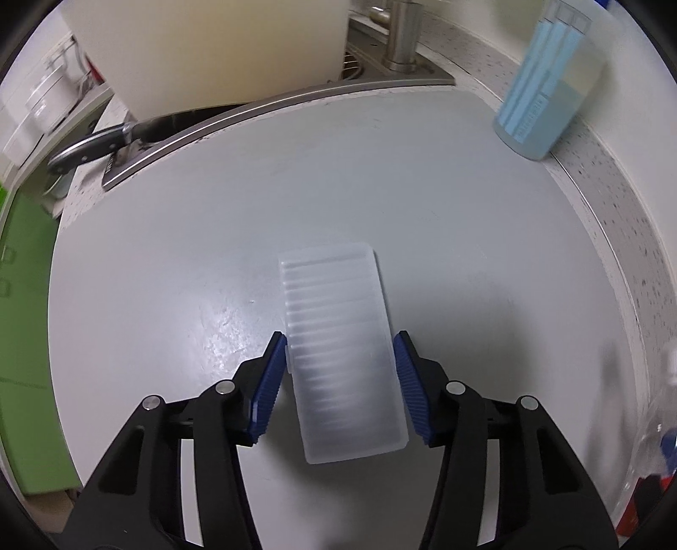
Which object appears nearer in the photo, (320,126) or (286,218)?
(286,218)

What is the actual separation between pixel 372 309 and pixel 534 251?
128 mm

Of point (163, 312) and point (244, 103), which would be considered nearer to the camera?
point (163, 312)

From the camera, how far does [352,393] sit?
0.379ft

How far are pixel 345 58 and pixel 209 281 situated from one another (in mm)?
315

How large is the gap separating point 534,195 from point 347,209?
160 millimetres

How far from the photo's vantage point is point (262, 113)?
7.59 inches

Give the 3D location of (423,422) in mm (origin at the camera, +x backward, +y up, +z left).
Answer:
(-68, -46, -27)

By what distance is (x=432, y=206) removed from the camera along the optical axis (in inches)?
6.11

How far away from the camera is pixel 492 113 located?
0.201m

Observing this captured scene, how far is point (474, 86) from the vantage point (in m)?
0.220

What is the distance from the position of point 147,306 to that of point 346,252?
131 millimetres

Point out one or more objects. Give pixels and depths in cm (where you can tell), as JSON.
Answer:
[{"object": "grey counter", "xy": [169, 254], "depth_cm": 14.5}, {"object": "black-handled knife", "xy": [97, 146]}, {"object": "translucent ribbed plastic tray", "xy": [339, 351], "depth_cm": 12.3}]

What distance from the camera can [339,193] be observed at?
0.158 m

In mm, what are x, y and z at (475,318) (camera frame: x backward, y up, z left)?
(-130, -25, -78)

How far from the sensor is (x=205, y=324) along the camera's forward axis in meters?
0.130

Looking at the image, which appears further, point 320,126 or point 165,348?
point 320,126

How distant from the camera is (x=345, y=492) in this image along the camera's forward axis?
99 mm
